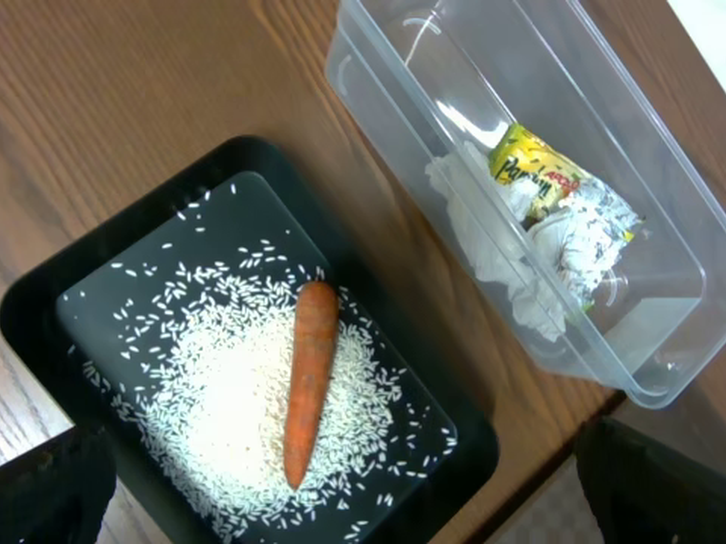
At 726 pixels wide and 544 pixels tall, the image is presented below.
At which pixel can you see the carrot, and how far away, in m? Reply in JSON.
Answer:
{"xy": [309, 378], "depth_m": 0.308}

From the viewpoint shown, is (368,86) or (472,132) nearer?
(368,86)

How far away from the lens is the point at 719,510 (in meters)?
0.064

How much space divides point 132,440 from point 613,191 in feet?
1.214

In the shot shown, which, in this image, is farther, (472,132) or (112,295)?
(472,132)

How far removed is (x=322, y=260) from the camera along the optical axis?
340 millimetres

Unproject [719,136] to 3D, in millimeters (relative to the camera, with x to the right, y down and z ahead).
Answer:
(331, -126, 467)

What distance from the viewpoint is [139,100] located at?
0.321m

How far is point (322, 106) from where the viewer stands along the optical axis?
1.172 ft

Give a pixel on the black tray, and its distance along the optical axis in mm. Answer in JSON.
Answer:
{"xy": [44, 302], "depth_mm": 285}

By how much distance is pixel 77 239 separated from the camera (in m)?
0.300

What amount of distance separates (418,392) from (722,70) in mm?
423

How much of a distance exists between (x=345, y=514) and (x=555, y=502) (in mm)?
164

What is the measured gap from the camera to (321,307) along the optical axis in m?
0.310

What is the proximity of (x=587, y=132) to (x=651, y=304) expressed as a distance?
0.140 m

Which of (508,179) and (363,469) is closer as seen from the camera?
(363,469)

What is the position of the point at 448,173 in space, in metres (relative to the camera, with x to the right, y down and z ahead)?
(0.051, -0.060, 0.299)

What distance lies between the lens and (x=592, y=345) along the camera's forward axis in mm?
291

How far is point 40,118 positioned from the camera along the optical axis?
30.2 centimetres
